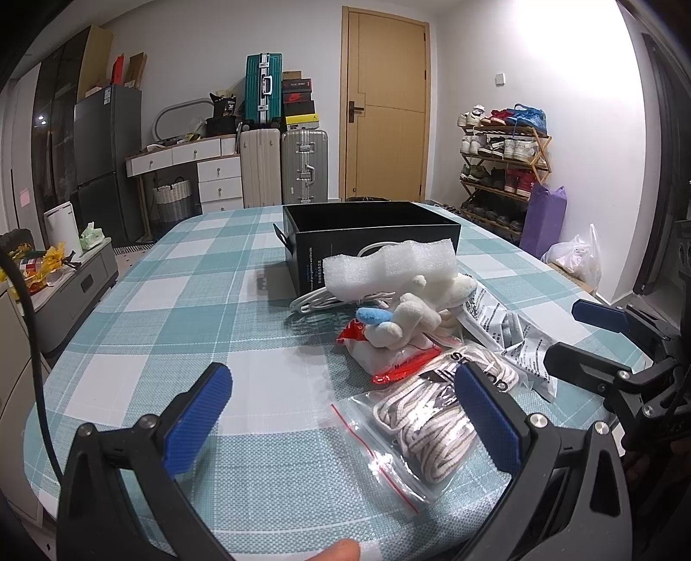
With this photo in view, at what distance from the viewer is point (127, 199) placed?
5.071 ft

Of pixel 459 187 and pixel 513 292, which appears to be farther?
pixel 459 187

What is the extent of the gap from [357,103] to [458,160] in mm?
1074

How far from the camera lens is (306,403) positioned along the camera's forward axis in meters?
0.155

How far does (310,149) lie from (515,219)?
1.489 meters

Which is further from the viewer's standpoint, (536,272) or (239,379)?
(536,272)

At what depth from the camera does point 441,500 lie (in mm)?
96

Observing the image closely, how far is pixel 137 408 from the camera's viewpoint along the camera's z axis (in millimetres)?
128

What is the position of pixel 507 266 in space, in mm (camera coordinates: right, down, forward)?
(257, -33, 360)

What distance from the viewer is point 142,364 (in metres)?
0.165

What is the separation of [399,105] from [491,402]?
2798mm

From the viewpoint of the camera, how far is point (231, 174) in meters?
1.722

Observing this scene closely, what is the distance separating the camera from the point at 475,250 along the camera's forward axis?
0.409 meters

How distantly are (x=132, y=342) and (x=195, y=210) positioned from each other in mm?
2073

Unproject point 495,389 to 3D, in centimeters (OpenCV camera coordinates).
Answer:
(5.6, 3.8, 8.2)

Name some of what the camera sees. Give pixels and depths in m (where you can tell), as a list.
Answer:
- coiled white cable [320,300]
- wooden door [385,108]: 2.125 m
- open black box [372,233]: 0.228 m
- table [173,302]: 0.246 m
- white plush toy [406,319]: 0.150 m
- shoe rack [501,168]: 1.462 m

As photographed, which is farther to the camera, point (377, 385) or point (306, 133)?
point (306, 133)

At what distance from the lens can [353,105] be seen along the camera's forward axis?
205.3 centimetres
